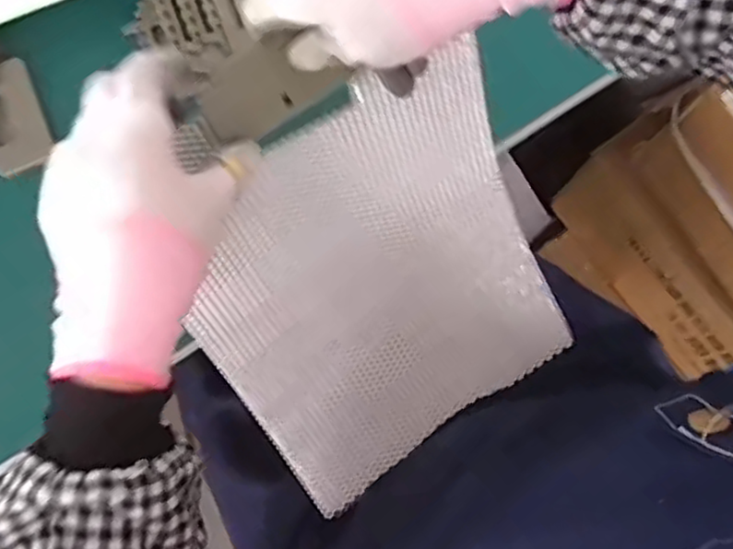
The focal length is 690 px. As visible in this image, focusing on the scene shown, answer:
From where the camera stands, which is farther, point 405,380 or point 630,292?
point 630,292

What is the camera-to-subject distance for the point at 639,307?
96.3 centimetres

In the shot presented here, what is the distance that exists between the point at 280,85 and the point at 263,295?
17.9cm

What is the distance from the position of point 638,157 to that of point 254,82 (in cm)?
54.9

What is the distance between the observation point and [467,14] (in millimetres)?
296

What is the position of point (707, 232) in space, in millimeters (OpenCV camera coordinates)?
(370, -45, 740)

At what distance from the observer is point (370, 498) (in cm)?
51.5

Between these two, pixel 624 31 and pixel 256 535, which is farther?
pixel 256 535

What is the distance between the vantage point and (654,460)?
0.285 m

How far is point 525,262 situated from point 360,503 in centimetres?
23.4

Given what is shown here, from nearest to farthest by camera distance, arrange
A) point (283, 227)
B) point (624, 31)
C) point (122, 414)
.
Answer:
point (624, 31), point (122, 414), point (283, 227)

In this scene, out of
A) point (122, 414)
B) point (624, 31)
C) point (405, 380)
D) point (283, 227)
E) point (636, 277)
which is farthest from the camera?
point (636, 277)

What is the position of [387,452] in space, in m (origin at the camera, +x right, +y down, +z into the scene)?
(0.018, 0.147, 0.570)

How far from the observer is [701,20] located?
296 mm

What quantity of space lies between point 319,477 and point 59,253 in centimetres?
30.2

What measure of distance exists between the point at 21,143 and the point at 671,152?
0.621m

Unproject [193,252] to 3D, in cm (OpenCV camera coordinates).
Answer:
(-8.6, -1.1, 34.3)

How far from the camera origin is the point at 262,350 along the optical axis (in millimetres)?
521

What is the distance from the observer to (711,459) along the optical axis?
0.868ft

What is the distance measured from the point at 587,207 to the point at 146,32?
2.080 feet

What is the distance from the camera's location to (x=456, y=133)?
49.6cm

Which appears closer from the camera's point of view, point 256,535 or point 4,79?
point 4,79

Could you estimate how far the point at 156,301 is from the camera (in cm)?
32.2
